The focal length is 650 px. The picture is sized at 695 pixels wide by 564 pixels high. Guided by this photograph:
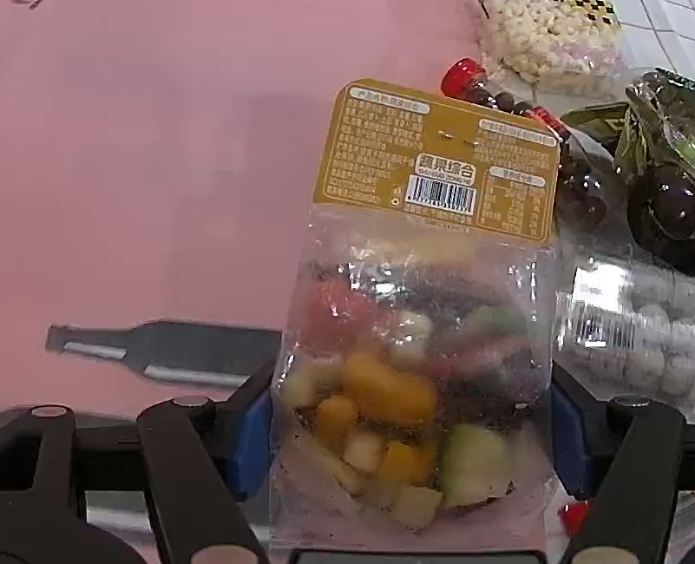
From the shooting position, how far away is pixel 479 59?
12.16 inches

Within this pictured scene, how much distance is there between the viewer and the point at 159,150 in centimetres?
25.8

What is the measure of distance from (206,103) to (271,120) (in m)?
0.030

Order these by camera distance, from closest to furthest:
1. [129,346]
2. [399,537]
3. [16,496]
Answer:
[16,496]
[399,537]
[129,346]

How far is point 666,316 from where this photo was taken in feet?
0.776

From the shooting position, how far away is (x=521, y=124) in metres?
0.172

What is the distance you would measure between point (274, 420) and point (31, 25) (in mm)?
259

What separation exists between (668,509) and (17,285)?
228 millimetres

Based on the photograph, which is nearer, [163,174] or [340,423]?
[340,423]

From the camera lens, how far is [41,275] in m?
0.227

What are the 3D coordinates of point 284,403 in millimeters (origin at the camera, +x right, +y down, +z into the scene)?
(-13, 25, 131)

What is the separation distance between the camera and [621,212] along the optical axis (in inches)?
10.09

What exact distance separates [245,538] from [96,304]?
177 millimetres

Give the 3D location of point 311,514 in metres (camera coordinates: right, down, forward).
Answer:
(-0.008, 0.049, 0.131)

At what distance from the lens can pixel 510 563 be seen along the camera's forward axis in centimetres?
6.2

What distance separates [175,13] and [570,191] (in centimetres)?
20.7

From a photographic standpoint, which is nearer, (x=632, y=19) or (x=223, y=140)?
(x=223, y=140)

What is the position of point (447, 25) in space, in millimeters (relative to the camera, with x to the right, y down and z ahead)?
(51, -134, 317)

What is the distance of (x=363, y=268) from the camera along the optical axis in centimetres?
14.8

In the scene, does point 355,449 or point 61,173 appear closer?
point 355,449

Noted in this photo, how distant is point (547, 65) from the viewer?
292 millimetres

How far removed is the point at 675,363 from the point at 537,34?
0.570 ft

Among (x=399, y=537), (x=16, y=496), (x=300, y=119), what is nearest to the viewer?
(x=16, y=496)
